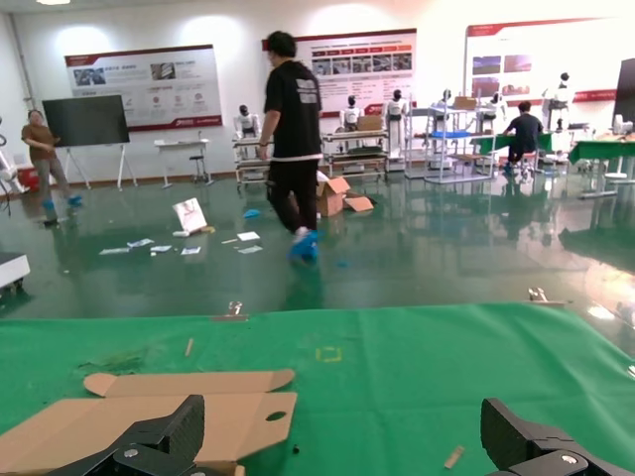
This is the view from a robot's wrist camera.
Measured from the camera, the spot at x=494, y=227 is 13 ft away.
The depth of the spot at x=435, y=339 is 2 ft.
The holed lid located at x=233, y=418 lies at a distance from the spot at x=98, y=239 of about 14 ft.
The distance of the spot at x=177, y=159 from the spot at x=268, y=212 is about 11 ft.
